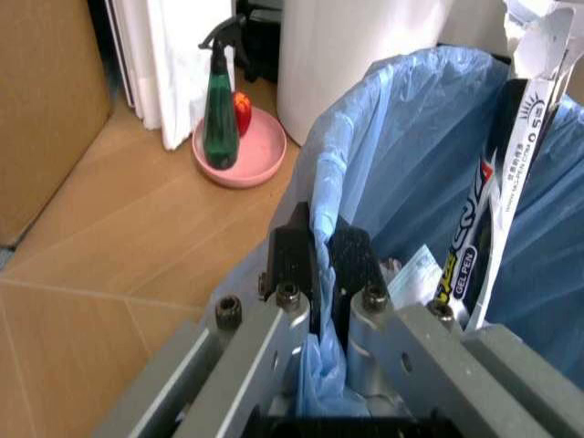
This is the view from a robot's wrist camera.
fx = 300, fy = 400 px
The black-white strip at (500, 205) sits 0.16 m from the camera.
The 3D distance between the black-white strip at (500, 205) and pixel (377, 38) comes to 0.45 m.
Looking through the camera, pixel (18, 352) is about 0.41 m away.
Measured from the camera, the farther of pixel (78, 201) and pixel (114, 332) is pixel (78, 201).
